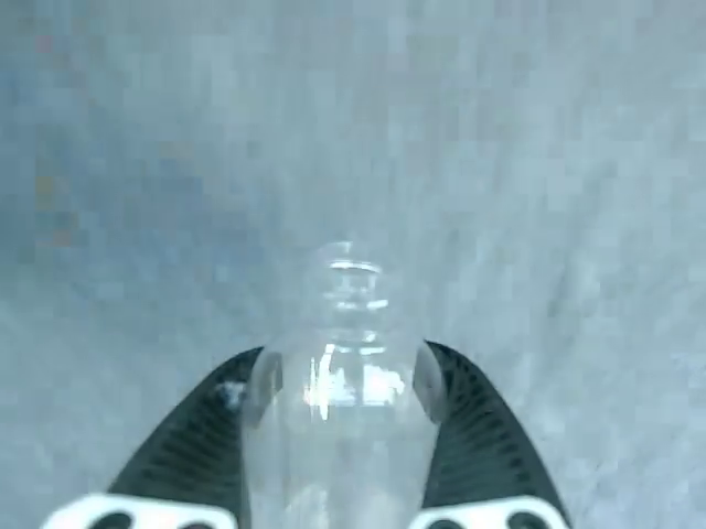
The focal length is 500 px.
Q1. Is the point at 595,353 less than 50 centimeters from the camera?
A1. yes

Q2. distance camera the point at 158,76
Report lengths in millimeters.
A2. 160 millimeters

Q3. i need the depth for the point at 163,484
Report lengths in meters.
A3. 0.078 meters

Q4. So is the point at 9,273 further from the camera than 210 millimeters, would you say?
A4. no

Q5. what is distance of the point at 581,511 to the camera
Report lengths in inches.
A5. 8.2 inches

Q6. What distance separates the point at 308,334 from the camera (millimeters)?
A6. 171 millimeters

